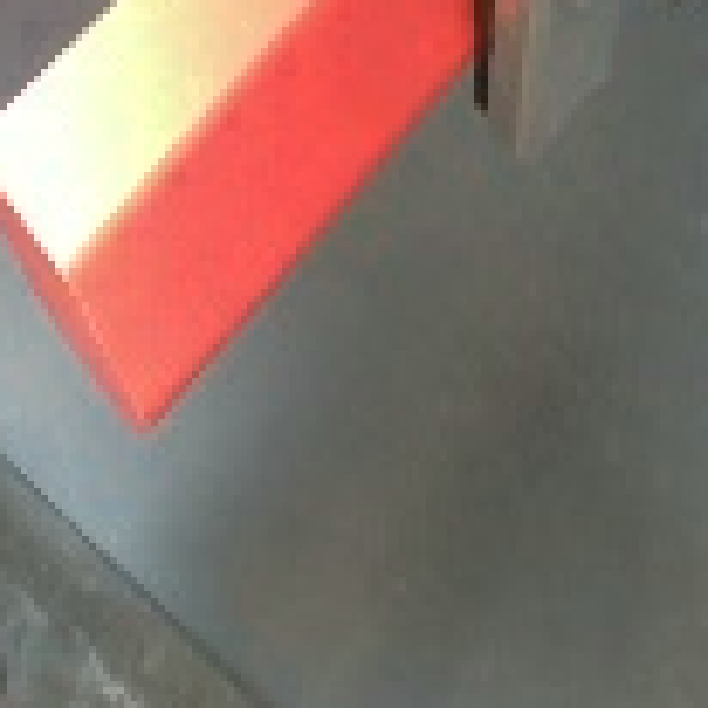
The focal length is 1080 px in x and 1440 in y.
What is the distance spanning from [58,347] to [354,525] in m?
0.058

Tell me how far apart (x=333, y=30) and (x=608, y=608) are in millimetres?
91

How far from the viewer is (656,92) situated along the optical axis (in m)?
0.215

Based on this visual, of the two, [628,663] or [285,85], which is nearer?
[285,85]

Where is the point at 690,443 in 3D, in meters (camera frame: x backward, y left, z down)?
(-0.184, -0.058, 0.011)

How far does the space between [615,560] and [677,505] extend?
0.013m

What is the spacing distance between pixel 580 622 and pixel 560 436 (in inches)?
0.96

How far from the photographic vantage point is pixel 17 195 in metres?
0.104

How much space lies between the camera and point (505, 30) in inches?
4.84

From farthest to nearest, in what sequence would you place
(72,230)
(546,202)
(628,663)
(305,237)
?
(546,202) → (628,663) → (305,237) → (72,230)

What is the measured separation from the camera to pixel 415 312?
19.4 cm

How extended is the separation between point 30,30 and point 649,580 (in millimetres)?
146

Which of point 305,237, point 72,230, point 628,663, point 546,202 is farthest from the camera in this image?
point 546,202

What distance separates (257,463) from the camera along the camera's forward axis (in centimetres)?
18.2

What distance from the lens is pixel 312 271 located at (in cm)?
19.7

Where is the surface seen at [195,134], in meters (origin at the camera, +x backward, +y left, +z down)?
(-0.106, 0.016, -0.017)

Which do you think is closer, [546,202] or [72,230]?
[72,230]

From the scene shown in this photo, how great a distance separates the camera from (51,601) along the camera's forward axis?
0.543 ft

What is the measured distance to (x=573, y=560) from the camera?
6.92 inches

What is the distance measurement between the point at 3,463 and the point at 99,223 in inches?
3.21

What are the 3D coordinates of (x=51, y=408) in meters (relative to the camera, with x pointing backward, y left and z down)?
(-0.186, 0.051, 0.007)

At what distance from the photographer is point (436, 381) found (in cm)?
18.8

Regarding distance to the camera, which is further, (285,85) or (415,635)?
(415,635)
